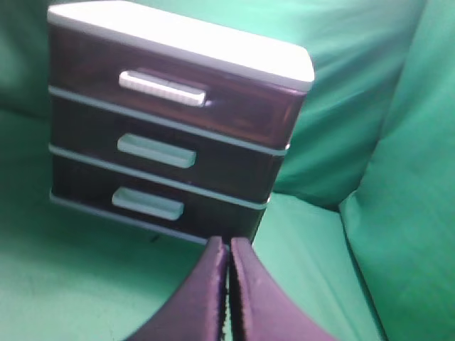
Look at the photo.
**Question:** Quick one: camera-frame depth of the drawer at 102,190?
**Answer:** 0.526 m

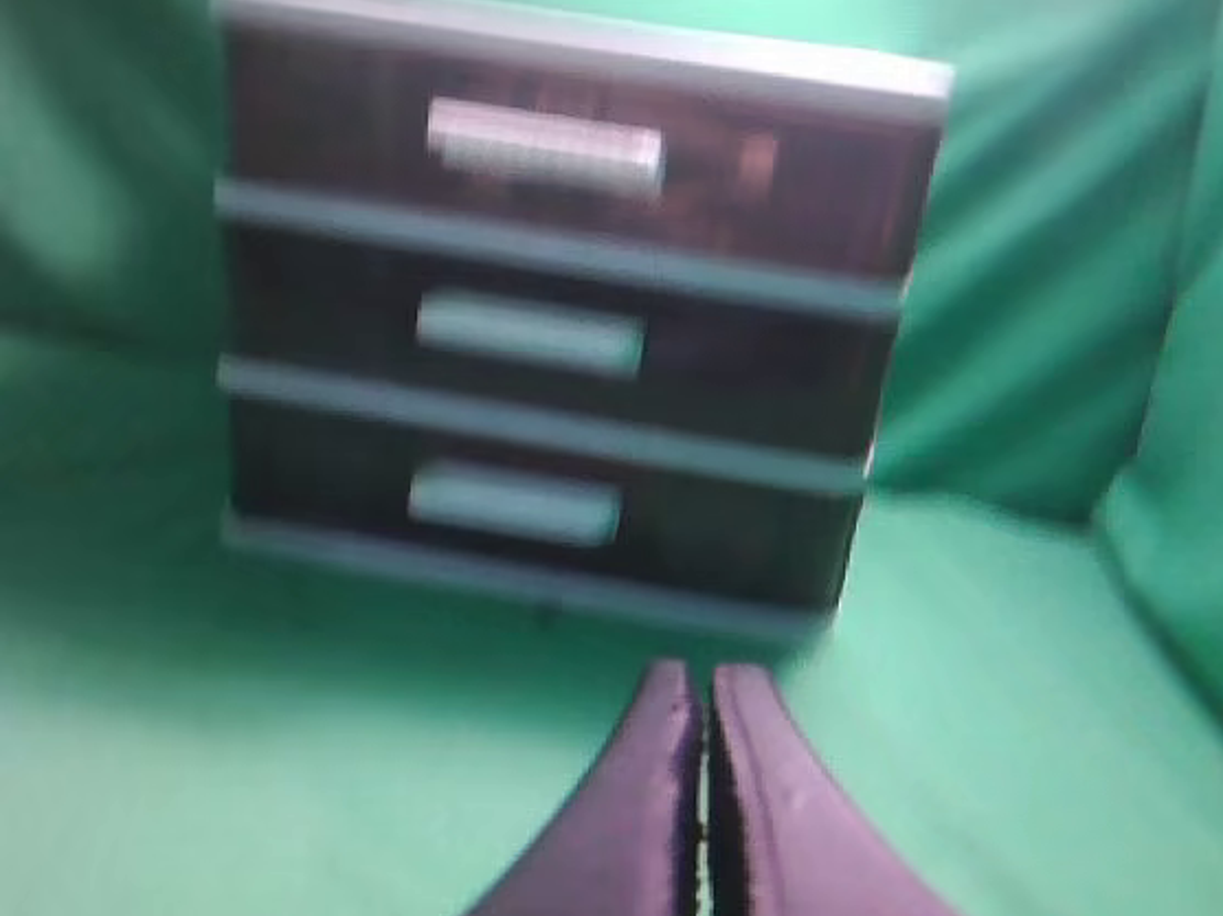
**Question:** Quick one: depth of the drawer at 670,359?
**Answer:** 0.507 m

